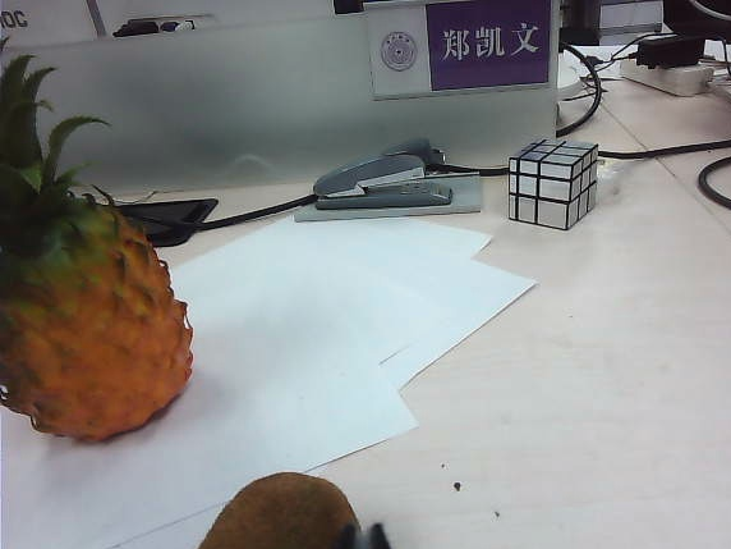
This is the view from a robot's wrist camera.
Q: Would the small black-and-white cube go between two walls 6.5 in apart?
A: yes
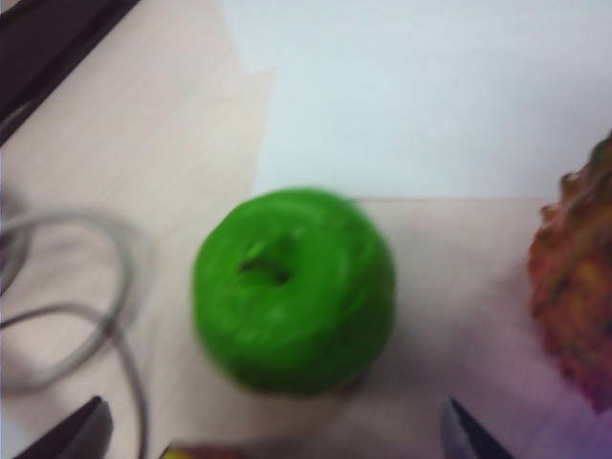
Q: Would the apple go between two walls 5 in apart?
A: yes
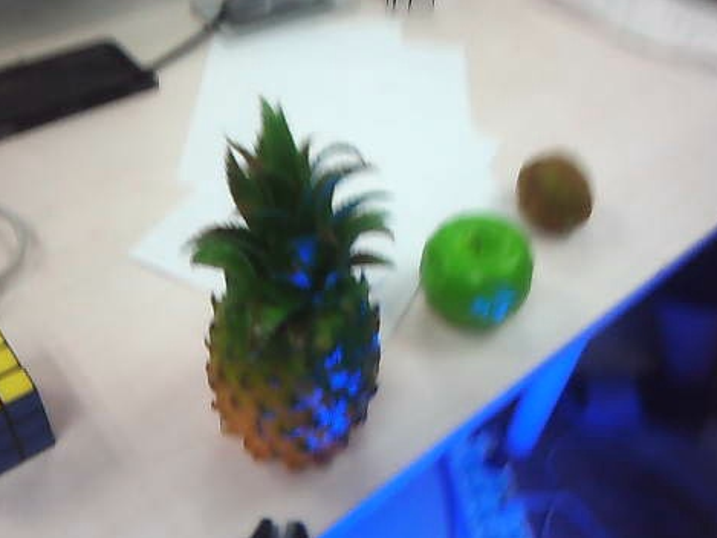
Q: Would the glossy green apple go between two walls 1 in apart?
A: no
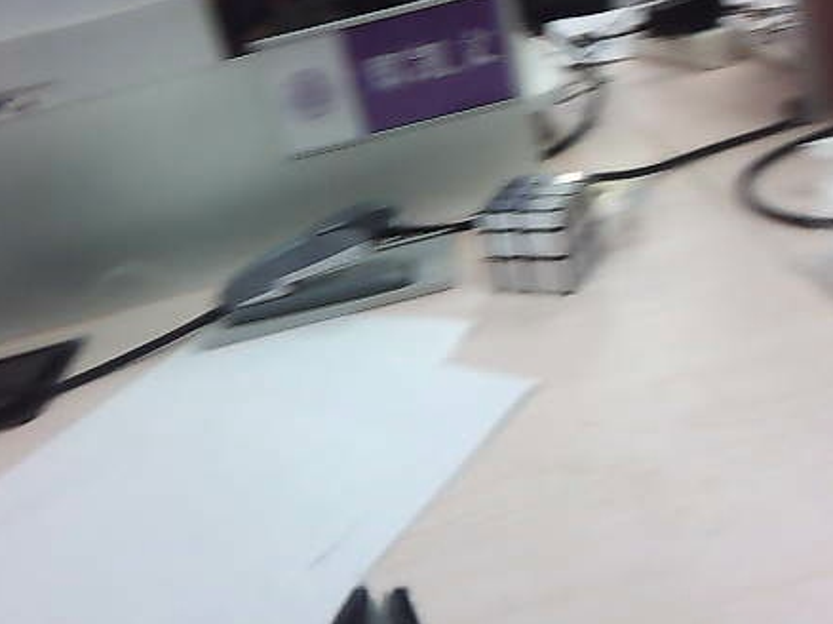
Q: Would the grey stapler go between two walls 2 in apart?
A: no
